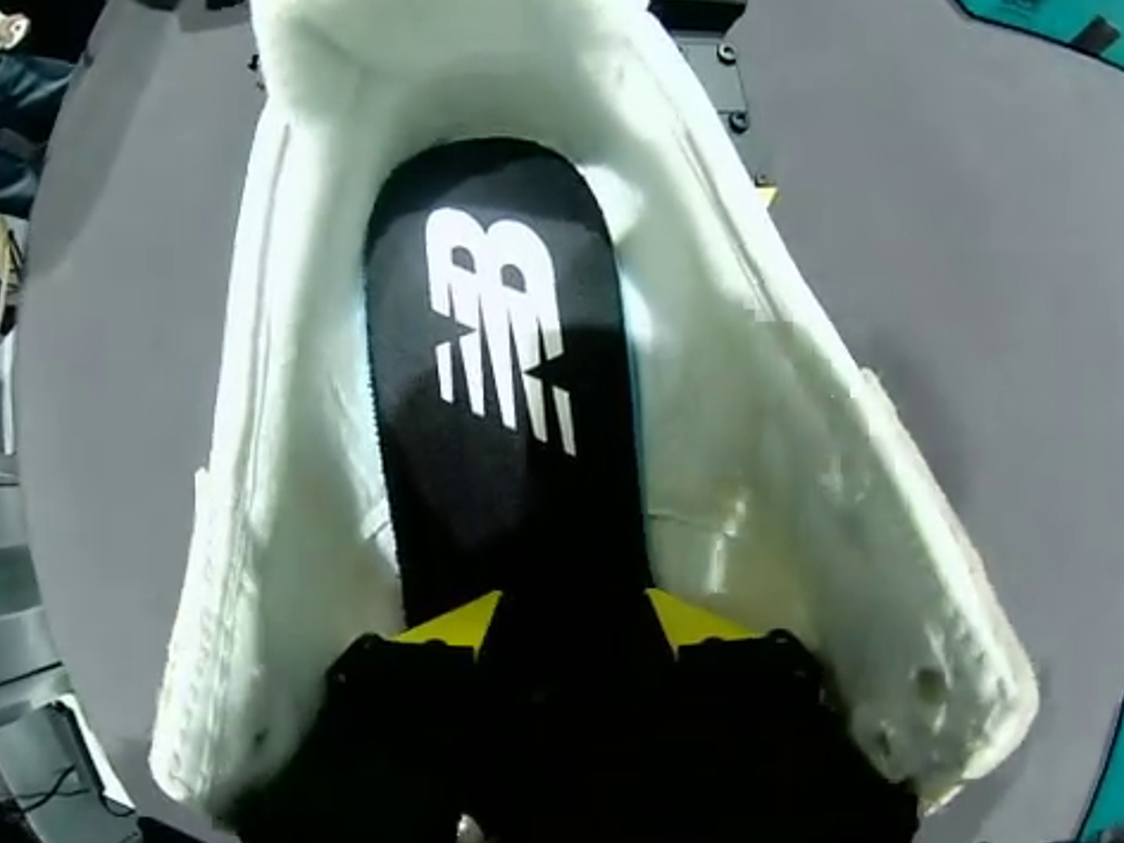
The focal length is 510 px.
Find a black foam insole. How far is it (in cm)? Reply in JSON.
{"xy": [498, 341], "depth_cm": 10.6}
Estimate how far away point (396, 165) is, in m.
0.100
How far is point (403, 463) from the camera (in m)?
0.104
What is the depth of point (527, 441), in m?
0.106
